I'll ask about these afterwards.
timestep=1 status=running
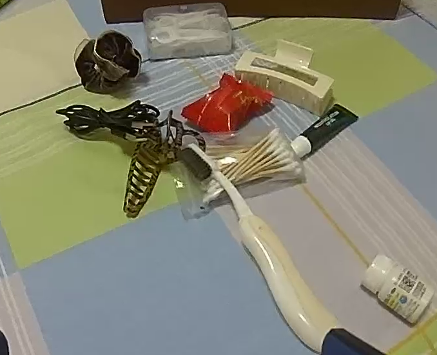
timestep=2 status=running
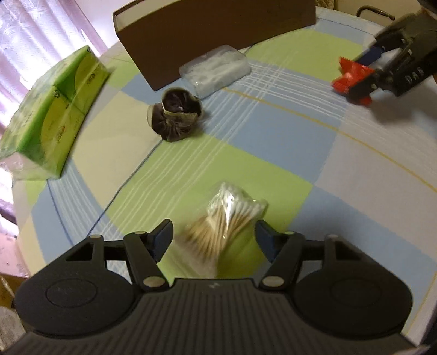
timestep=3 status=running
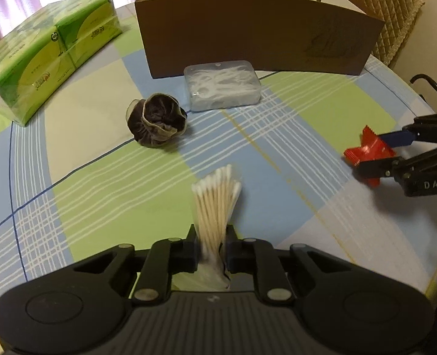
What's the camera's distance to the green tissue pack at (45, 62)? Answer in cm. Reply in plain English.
The green tissue pack at (45, 62) appears at a camera distance of 22.5 cm.

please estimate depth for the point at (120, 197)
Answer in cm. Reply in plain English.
The point at (120, 197) appears at a camera distance of 20.4 cm.

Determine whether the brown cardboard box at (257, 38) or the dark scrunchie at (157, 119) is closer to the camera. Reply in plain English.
Comparing the brown cardboard box at (257, 38) and the dark scrunchie at (157, 119), the smaller distance from the camera belongs to the dark scrunchie.

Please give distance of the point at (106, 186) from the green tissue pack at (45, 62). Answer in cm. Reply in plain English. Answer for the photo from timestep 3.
The estimated distance from the green tissue pack at (45, 62) to the point at (106, 186) is 22.5 cm.

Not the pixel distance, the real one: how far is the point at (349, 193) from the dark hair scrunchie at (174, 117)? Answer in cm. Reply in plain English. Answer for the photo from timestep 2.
The segment joining the point at (349, 193) and the dark hair scrunchie at (174, 117) has a length of 17.9 cm.

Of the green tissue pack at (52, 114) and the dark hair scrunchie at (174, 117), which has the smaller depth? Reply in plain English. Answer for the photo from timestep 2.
Out of the green tissue pack at (52, 114) and the dark hair scrunchie at (174, 117), closest to the camera is the dark hair scrunchie.

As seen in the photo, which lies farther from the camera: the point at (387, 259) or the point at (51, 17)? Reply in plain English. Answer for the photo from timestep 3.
Between the point at (387, 259) and the point at (51, 17), the greater distance from the camera belongs to the point at (51, 17).

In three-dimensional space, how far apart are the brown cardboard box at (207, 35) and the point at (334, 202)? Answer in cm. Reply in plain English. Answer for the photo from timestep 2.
The real-world distance between the brown cardboard box at (207, 35) and the point at (334, 202) is approximately 26.5 cm.

